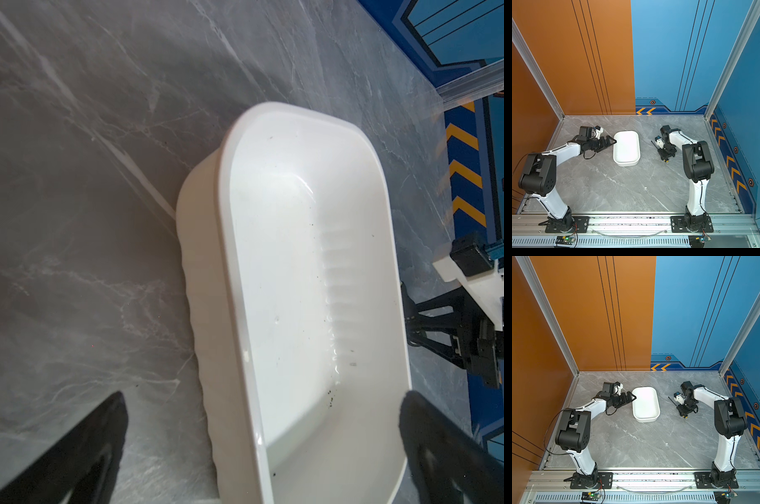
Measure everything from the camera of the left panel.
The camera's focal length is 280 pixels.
In a straight line, how far is the bin near (226, 245) from the fingertips (meters)? Roughly is fine. Return JSON.
=> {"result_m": 0.06}
